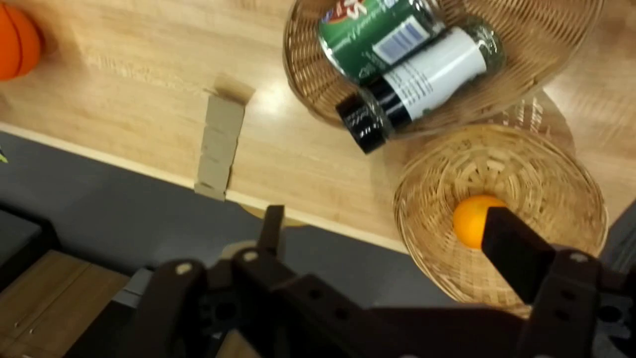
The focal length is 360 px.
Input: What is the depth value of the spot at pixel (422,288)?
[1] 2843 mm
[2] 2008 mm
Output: 2
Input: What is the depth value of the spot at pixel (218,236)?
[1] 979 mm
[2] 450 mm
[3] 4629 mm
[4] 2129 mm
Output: 4
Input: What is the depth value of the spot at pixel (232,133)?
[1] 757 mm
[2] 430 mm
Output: 2
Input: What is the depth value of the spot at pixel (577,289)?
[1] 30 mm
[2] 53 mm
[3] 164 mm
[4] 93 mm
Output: 4
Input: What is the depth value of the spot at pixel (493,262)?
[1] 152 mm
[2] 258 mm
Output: 1
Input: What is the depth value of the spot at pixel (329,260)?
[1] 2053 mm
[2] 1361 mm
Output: 1
